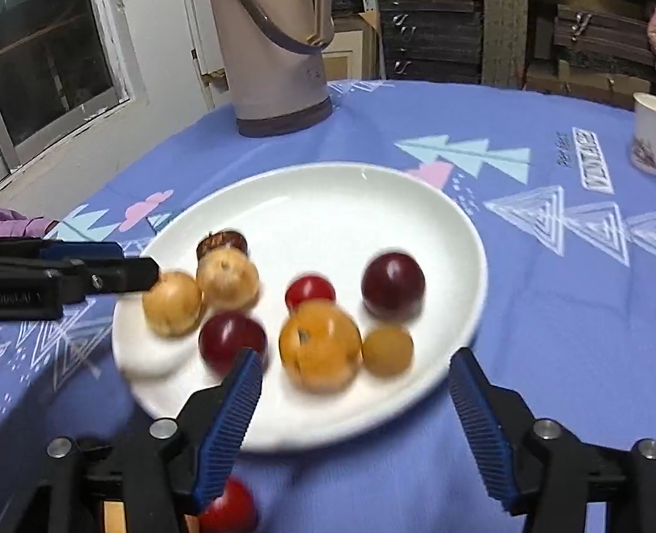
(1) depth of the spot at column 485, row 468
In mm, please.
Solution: 78 mm or so.
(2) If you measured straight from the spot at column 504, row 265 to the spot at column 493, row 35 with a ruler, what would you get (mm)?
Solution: Best guess: 1248 mm.
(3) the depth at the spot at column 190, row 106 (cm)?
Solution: The depth is 145.8 cm.
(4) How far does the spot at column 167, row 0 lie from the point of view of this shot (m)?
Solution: Estimated at 1.153 m.
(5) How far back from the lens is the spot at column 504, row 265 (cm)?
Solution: Its depth is about 25.6 cm.
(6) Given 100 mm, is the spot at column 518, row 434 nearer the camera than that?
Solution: yes
